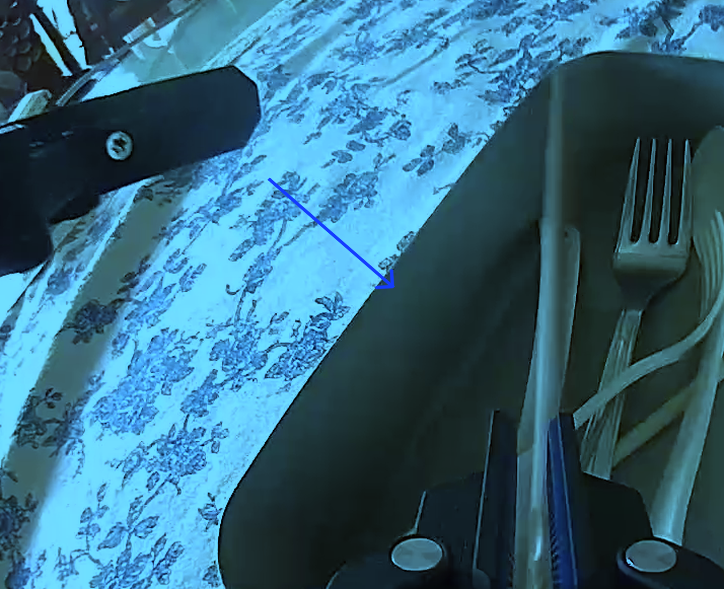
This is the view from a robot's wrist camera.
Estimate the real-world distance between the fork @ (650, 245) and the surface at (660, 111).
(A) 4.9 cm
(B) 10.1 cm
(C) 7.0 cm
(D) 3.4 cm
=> (A) 4.9 cm
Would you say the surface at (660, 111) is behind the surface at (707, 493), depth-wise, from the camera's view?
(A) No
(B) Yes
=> (B) Yes
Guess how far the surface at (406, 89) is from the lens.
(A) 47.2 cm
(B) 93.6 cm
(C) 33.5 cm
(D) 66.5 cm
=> (C) 33.5 cm
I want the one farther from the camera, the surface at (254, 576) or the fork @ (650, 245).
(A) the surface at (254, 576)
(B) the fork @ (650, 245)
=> (B) the fork @ (650, 245)
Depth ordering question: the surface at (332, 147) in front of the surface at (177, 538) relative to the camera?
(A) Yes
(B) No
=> (B) No
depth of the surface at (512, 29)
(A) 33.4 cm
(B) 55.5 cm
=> (A) 33.4 cm
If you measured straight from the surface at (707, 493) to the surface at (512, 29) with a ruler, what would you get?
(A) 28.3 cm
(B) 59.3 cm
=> (A) 28.3 cm
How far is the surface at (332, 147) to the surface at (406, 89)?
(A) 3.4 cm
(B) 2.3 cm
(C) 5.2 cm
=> (C) 5.2 cm
